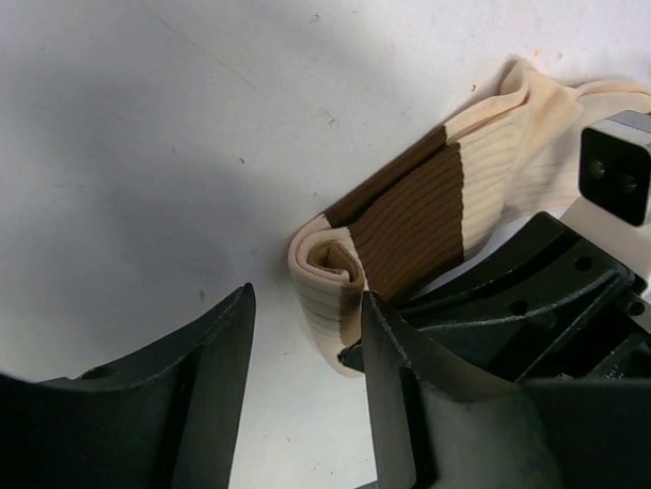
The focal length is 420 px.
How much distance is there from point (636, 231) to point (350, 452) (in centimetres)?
22.2

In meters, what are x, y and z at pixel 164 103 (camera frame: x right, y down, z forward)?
(-0.043, -0.038, 0.113)

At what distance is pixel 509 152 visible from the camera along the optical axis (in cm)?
20.2

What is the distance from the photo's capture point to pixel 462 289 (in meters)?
0.197

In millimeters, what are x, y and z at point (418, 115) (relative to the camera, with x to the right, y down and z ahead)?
(38, -53, 171)

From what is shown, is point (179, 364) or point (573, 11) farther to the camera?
point (573, 11)

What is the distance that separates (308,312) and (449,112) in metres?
0.105

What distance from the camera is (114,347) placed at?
140 millimetres

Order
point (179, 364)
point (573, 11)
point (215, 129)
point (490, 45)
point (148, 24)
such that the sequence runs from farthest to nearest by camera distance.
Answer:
point (573, 11)
point (490, 45)
point (215, 129)
point (148, 24)
point (179, 364)

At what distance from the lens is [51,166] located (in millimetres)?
104

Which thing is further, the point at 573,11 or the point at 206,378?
the point at 573,11

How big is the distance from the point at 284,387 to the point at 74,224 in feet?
0.430

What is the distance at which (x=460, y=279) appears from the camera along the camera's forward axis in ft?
0.670

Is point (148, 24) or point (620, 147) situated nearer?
point (148, 24)

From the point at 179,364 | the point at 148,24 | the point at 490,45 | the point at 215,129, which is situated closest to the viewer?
the point at 179,364

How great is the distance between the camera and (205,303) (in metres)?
0.154

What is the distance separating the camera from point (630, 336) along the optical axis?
174 mm

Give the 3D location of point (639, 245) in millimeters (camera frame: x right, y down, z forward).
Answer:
(141, 0, 186)

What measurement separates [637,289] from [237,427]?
174mm

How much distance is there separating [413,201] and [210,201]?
0.091 meters

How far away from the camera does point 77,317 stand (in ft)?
0.418

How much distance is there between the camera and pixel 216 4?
0.109 m

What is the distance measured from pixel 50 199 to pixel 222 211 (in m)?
0.049
